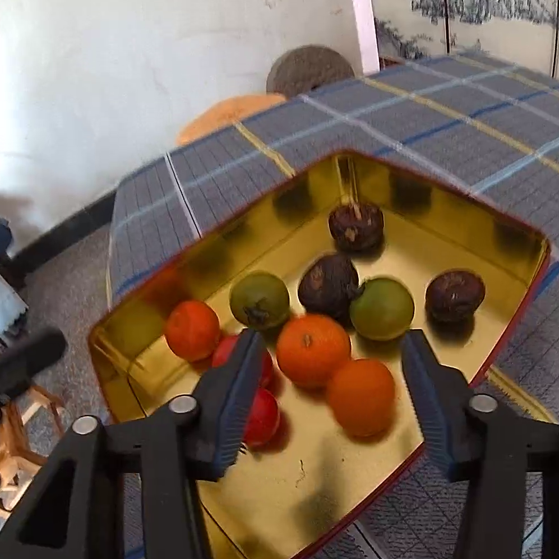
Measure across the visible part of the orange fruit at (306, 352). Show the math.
Physical span ≈ 3.9 cm
Edges: (285, 375), (336, 322)
Apparent span = √((336 − 285)² + (375 − 322)²) = 74 px
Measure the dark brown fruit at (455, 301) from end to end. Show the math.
Physical span ≈ 3.0 cm
Edges: (455, 269), (455, 322)
Apparent span = 322 − 269 = 53 px
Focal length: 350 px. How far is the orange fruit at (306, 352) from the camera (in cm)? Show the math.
Depth = focal length × physical span ÷ apparent span = 350 × 3.9 ÷ 74 = 18.4 cm
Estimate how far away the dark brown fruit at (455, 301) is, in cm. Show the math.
Depth = focal length × physical span ÷ apparent span = 350 × 3.0 ÷ 53 = 19.8 cm
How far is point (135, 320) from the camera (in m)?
0.197
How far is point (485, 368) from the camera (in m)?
0.132
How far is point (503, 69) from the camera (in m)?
0.501
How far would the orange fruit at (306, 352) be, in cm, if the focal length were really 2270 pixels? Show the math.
Depth = focal length × physical span ÷ apparent span = 2270 × 3.9 ÷ 74 = 119.6 cm
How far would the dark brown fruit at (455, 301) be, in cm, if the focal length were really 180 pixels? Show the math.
Depth = focal length × physical span ÷ apparent span = 180 × 3.0 ÷ 53 = 10.2 cm
